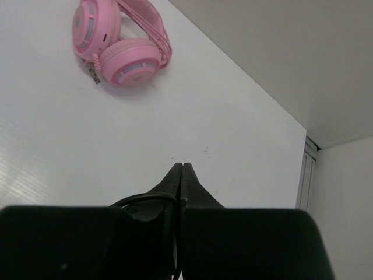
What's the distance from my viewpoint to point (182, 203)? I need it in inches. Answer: Roughly 3.2in
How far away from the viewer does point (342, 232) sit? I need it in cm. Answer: Roughly 55.2cm
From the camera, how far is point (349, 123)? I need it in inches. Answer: Roughly 25.2in
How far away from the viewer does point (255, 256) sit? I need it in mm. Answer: Roughly 29mm
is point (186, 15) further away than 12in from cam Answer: Yes
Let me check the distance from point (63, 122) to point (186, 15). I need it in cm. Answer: Roughly 41.5cm
